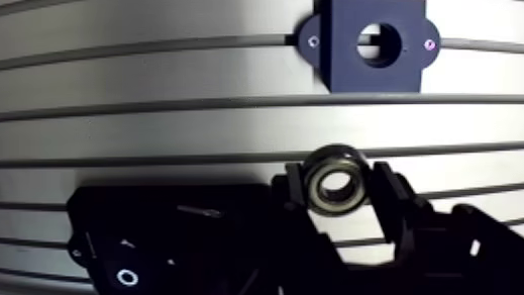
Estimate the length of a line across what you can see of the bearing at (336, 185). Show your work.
True span ≈ 3.5 cm
Edge pixels: (332, 144), (340, 216)
Apparent span = √((340 − 332)² + (216 − 144)²) = 72 px
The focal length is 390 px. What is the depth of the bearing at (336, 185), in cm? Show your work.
Depth = focal length × true span / apparent span = 390 × 3.5 / 72 = 19.0 cm
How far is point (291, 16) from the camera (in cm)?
28.8
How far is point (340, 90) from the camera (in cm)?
28.6
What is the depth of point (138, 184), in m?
0.340
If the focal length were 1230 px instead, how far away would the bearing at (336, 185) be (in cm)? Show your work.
Depth = focal length × true span / apparent span = 1230 × 3.5 / 72 = 59.8 cm
